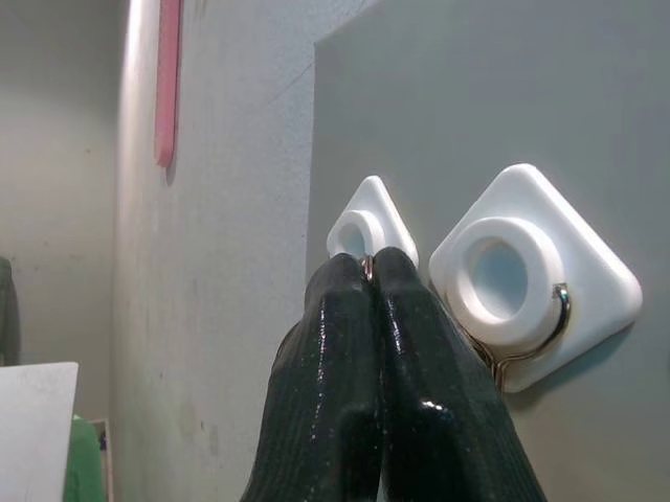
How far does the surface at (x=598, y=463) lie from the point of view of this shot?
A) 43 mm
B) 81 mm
B

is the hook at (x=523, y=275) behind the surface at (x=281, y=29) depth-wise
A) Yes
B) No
B

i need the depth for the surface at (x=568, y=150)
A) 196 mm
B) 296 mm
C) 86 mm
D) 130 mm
C

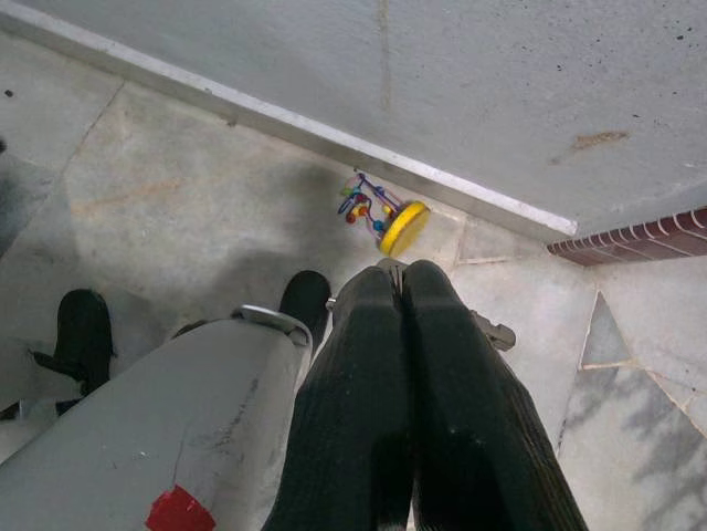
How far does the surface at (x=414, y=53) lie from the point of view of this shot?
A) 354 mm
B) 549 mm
A

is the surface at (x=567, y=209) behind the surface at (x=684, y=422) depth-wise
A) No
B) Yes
A

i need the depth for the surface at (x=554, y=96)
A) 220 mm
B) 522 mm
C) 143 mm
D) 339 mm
D

